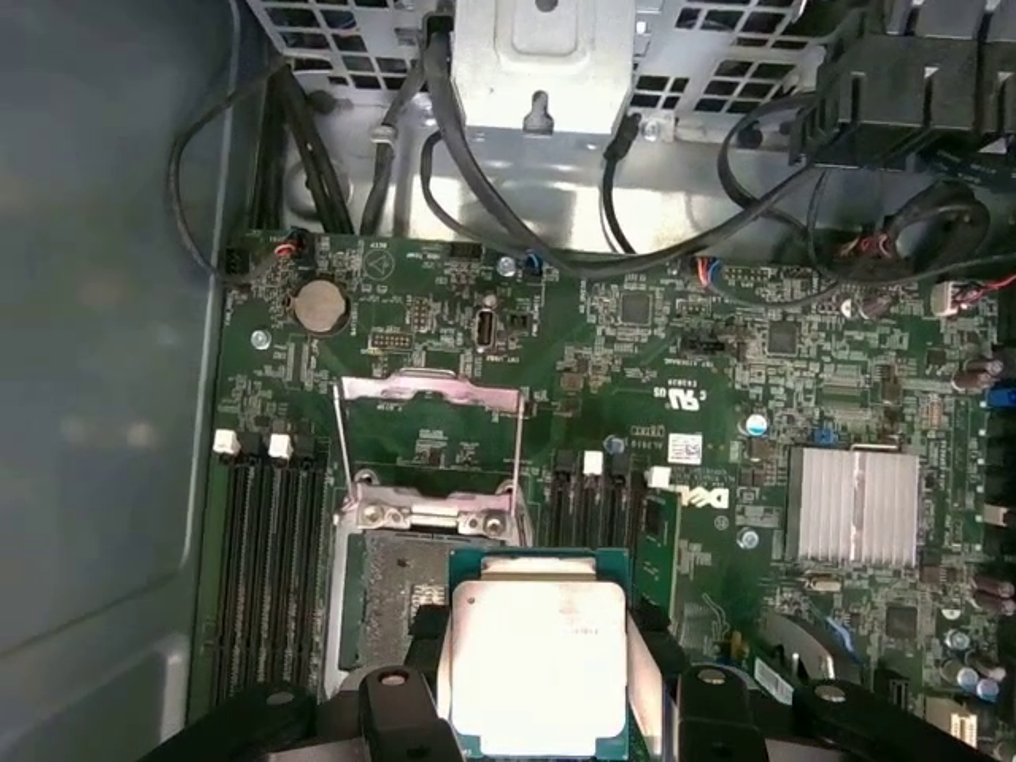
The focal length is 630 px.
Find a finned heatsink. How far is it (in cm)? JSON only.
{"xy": [854, 499], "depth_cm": 23.2}
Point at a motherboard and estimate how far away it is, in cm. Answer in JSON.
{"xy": [781, 464], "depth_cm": 24.3}
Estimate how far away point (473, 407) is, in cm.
24.5
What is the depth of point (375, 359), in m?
0.247
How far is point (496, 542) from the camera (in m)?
0.239
